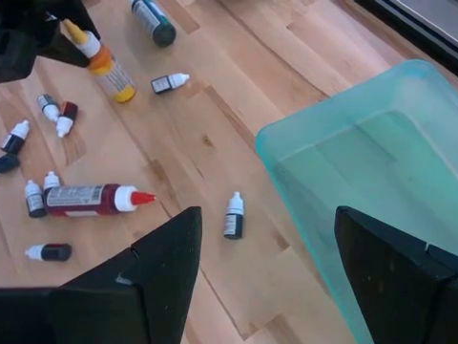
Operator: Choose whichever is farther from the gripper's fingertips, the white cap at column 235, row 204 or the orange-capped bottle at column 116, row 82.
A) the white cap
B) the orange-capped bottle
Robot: B
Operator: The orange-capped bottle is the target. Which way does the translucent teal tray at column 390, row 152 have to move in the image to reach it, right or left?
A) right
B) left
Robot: B
